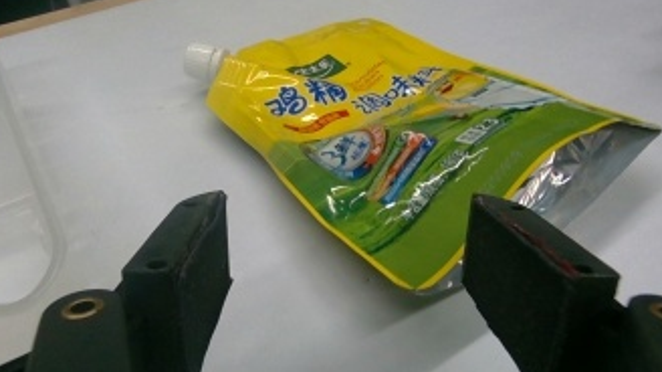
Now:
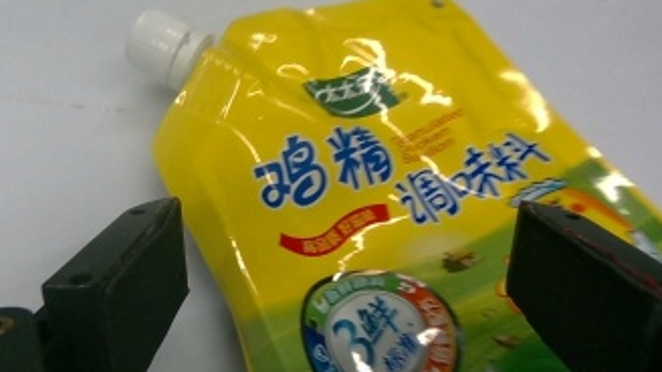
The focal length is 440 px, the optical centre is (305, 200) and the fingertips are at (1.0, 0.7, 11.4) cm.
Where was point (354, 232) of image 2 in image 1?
[328, 123]
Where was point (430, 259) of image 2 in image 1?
[374, 121]
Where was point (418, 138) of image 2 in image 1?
[362, 80]
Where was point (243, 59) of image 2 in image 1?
[247, 60]
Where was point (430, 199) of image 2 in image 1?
[373, 103]
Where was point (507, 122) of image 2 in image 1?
[417, 63]
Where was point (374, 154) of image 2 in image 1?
[333, 88]
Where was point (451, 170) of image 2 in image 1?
[384, 89]
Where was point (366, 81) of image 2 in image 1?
[324, 63]
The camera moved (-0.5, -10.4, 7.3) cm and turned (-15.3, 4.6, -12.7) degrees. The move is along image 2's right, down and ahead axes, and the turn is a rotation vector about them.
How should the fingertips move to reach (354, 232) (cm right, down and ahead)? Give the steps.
In image 1: (328, 123)
Lens distortion: small
With the camera's turn undone = (328, 123) rotated by (15.3, -4.6, 12.7) degrees = (325, -2)
Parallax in y = -2 - 232 = -234 px
Pixels from centre = -2 - 200 = -202 px
Depth = (focal length * move down - pixels from centre * move ahead) / parallax = (440 * (-10.4) - (-202) * 7.3) / (-234) = (-4576 - (-1474.6)) / (-234) = -3101.4 / (-234) = 13.3 cm
Right of the camera = (x - centre x) * depth / focal length = (354 - 305) * 13.3 / 440 = 1.5 cm
Down from the camera = (y - centre y) * depth / focal length = (232 - 200) * 13.3 / 440 = 1.0 cm
From the fingertips = (right, down, depth) - fingertips = (1.5, 1.0, 13.3) - (1.0, 0.7, 11.4) = (0.5, 0.3, 1.9) cm
Between the fingers? no
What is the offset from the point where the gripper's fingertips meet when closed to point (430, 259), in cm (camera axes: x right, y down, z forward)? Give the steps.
In image 1: (374, 121)
Lens distortion: small
With the camera's turn undone = (374, 121) rotated by (15.3, -4.6, 12.7) degrees = (373, 8)
Parallax in y = 8 - 259 = -251 px
Pixels from centre = 8 - 200 = -192 px
Depth = (focal length * move down - pixels from centre * move ahead) / parallax = (440 * (-10.4) - (-192) * 7.3) / (-251) = (-4576 - (-1401.6)) / (-251) = -3174.4 / (-251) = 12.6 cm
Right of the camera = (x - centre x) * depth / focal length = (430 - 305) * 12.6 / 440 = 3.6 cm
Down from the camera = (y - centre y) * depth / focal length = (259 - 200) * 12.6 / 440 = 1.7 cm
From the fingertips = (right, down, depth) - fingertips = (3.6, 1.7, 12.6) - (1.0, 0.7, 11.4) = (2.6, 1.0, 1.2) cm
Between the fingers? maybe
